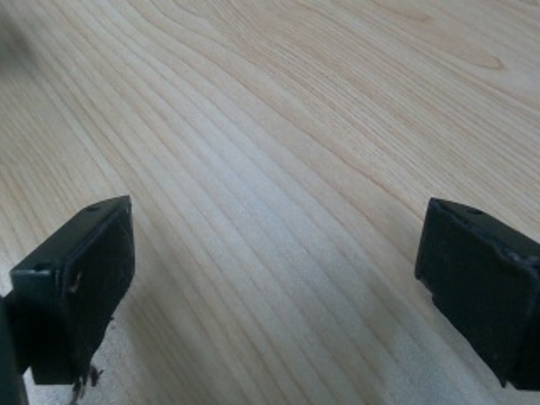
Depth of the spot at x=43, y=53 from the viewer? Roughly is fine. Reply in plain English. From where the picture was taken, the spot at x=43, y=53 is about 148 mm away.
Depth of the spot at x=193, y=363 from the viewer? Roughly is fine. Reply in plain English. Seen from the camera, the spot at x=193, y=363 lies at a depth of 95 mm.
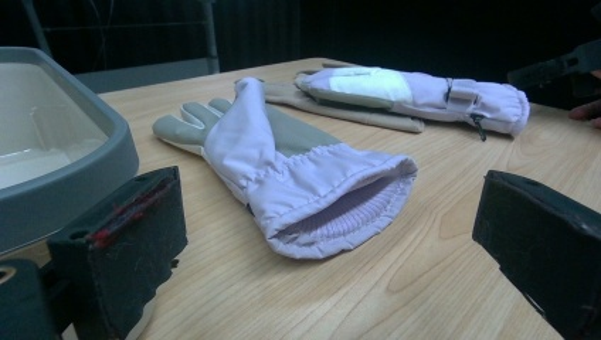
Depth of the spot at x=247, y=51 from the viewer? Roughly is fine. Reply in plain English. From where the picture was taken, the spot at x=247, y=51 is about 1112 mm away.
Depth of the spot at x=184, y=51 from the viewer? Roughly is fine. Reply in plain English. Seen from the camera, the spot at x=184, y=51 lies at a depth of 1029 mm.
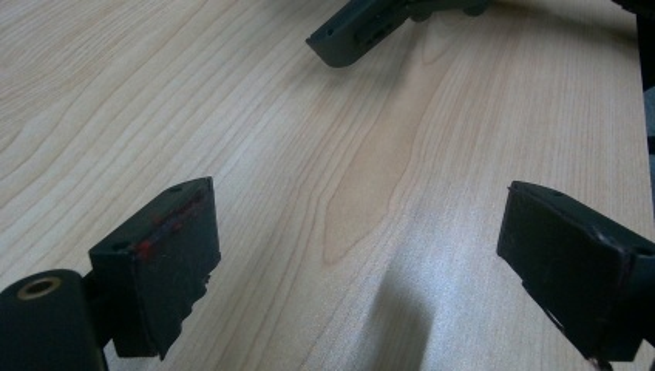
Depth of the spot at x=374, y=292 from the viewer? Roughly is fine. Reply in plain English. From where the picture was taken, the spot at x=374, y=292 is about 119 mm away.
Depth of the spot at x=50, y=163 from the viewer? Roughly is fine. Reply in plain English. Seen from the camera, the spot at x=50, y=163 lies at a depth of 126 mm.
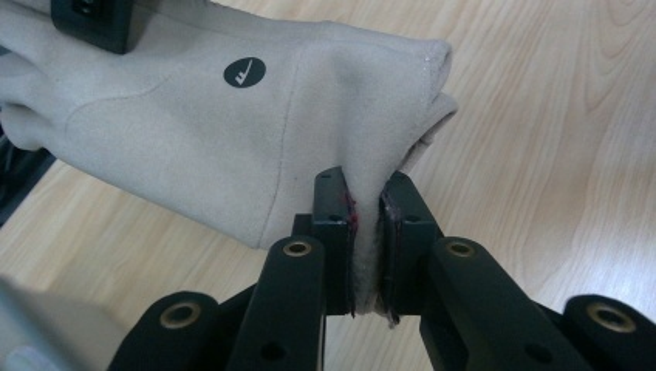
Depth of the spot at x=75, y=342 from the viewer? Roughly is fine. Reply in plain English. From where the picture was taken, the spot at x=75, y=342 is about 191 mm away.
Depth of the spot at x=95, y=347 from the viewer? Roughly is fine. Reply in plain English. Seen from the camera, the spot at x=95, y=347 lies at a depth of 200 mm.
